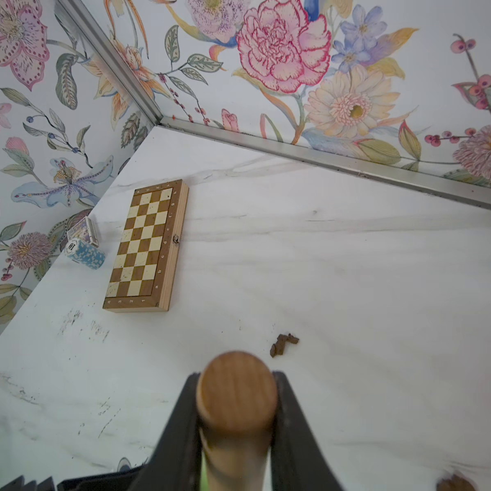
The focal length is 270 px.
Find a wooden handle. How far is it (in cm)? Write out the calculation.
Location: (235, 389)
Opposite edges: (201, 421), (273, 421)
Apparent size = 273 - 201 = 72 px
True size ≈ 1.8 cm
Distance = focal length * true size / apparent size = 270 * 1.8 / 72 = 6.8 cm
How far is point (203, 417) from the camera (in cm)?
6.8
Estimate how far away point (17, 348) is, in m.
0.570
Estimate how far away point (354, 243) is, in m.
0.388
